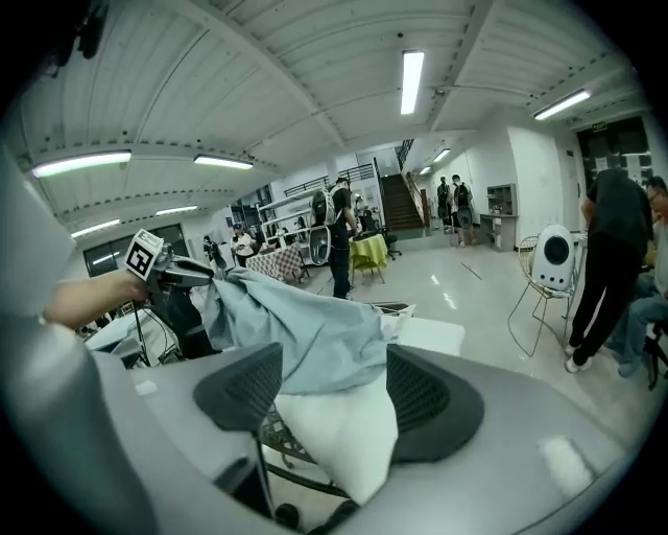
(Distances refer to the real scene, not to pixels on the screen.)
distance from pixel [295, 253] to pixel [454, 318]:
8.8 ft.
direct distance pixel [335, 212]–pixel [203, 185]:
13.0 ft.
camera depth of pixel [454, 318]:
4.1 ft.
